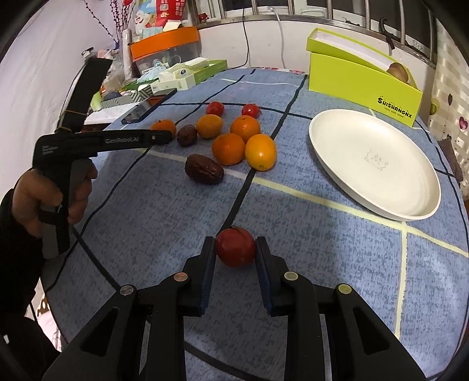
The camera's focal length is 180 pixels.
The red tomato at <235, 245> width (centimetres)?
2.5
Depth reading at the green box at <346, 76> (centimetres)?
25.4
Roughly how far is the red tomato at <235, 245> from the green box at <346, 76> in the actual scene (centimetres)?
39.0
